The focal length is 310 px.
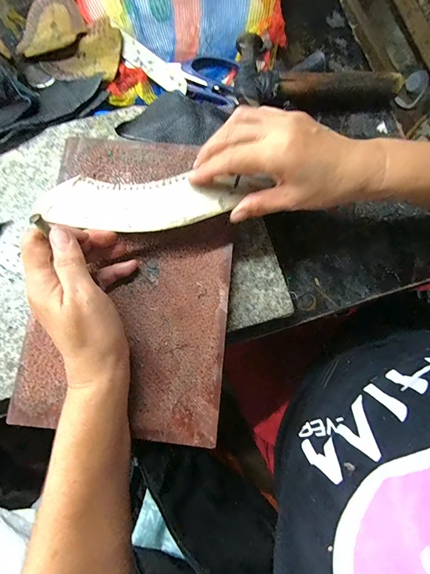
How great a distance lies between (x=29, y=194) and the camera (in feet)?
1.086

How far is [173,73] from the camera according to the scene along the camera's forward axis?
362 millimetres

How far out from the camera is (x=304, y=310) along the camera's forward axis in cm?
32.2

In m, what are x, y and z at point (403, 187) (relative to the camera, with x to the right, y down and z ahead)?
(0.145, -0.076, 0.240)

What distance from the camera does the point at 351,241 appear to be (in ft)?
1.099

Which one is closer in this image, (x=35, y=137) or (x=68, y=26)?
(x=35, y=137)

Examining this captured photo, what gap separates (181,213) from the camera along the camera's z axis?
26.8 centimetres

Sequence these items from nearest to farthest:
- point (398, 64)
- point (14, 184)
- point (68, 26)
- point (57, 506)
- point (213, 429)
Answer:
point (57, 506) → point (213, 429) → point (14, 184) → point (68, 26) → point (398, 64)

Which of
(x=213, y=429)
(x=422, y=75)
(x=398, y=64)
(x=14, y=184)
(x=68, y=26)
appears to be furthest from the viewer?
(x=398, y=64)

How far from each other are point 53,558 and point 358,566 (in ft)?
0.620

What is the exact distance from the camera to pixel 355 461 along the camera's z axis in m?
0.241

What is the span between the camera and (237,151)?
0.240 metres

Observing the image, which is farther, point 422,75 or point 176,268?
point 422,75

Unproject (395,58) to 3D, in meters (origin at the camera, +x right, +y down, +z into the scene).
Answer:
(0.770, -0.976, 1.328)

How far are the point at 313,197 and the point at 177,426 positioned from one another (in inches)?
8.65

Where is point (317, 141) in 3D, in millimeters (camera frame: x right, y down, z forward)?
(78, -110, 235)

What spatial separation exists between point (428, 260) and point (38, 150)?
43.9 cm

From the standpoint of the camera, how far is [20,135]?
1.120 feet

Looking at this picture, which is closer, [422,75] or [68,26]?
[68,26]

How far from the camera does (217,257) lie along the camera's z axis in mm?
293

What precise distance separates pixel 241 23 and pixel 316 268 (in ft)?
0.958

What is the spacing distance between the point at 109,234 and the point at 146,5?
0.296 m

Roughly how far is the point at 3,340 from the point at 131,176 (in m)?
0.203
